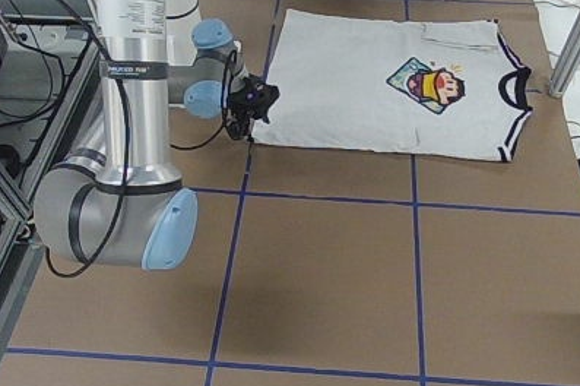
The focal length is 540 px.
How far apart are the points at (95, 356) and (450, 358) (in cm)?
67.8
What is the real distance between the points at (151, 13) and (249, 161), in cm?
64.6
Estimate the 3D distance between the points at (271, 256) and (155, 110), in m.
0.515
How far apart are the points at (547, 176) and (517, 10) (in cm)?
64.9
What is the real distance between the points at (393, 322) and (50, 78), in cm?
222.1
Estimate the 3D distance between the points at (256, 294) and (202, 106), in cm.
39.0
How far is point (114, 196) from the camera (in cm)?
70.9
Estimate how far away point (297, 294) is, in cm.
110.7
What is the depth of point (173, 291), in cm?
110.7
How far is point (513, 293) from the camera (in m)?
1.114
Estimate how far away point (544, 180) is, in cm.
127.8
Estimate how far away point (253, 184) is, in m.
1.267
